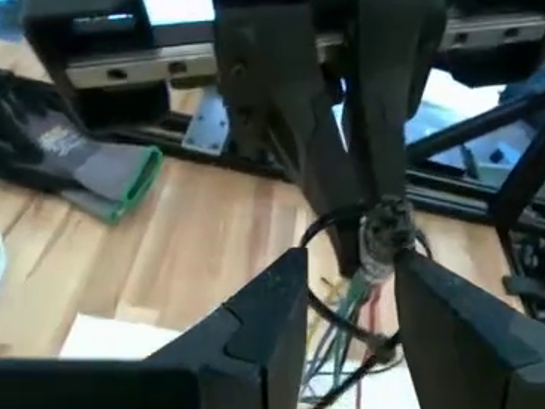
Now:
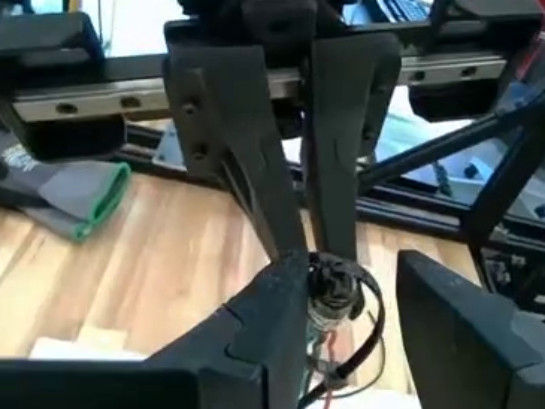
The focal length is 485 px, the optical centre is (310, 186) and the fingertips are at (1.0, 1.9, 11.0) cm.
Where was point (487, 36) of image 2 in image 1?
out of view
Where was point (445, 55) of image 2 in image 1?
[487, 17]
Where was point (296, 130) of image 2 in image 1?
[337, 97]
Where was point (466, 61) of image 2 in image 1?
[509, 23]
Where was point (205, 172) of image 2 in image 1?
[248, 139]
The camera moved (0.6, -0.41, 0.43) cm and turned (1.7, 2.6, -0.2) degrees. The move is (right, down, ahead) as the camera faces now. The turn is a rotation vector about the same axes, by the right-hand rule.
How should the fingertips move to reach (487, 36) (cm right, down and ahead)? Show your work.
Same point in image 1: out of view, so can't triangulate
Estimated depth ≈ 17.3 cm
Right of the camera = (x − centre x) × depth / focal length = (487 − 310) × 17.3 / 485 = 6.3 cm
Down from the camera = (y − centre y) × depth / focal length = (36 − 186) × 17.3 / 485 = -5.4 cm
Offset = (right, down, depth) − fingertips = (6.3, -5.4, 17.3) − (1.0, 1.9, 11.0) = (5.3, -7.3, 6.3) cm
If I closed now, would that point be between the fingertips? no
